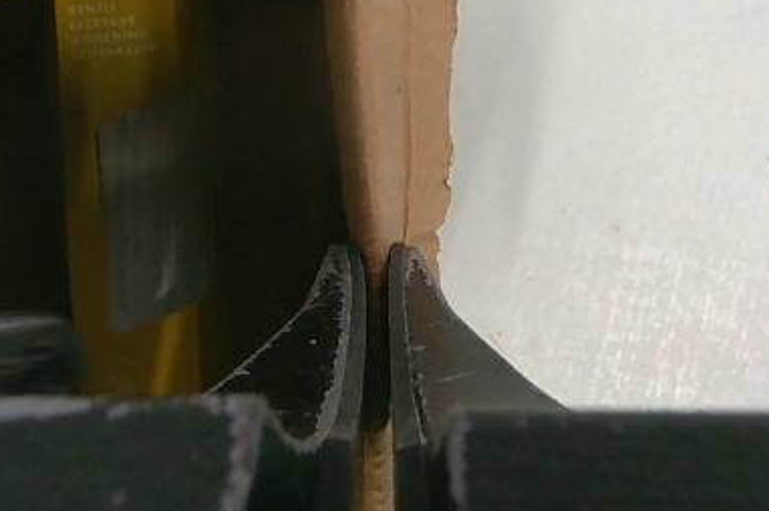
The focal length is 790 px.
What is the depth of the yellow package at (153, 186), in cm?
22.7
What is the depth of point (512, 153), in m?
0.27
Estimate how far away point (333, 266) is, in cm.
13.0
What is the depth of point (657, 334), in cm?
25.8
